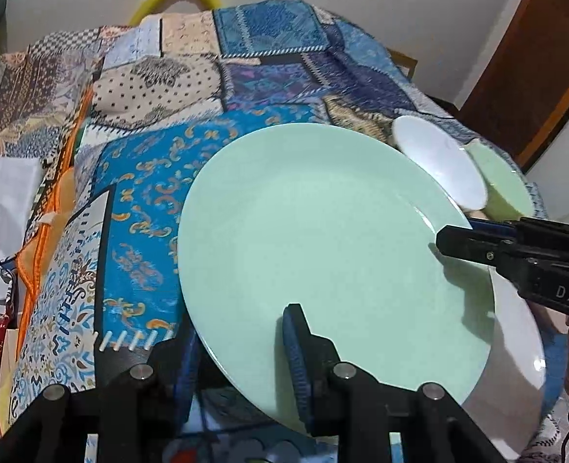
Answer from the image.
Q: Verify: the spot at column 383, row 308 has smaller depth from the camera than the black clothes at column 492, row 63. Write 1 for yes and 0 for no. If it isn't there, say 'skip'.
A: skip
Q: What's the as-the-crow-flies distance from the patchwork cloth at column 146, row 196 to the spot at column 279, row 210? If it isn't there, say 'skip'.
A: Around 13.5 cm
Q: Need depth of the spot at column 319, row 150 from the camera.
A: Around 17.2 cm
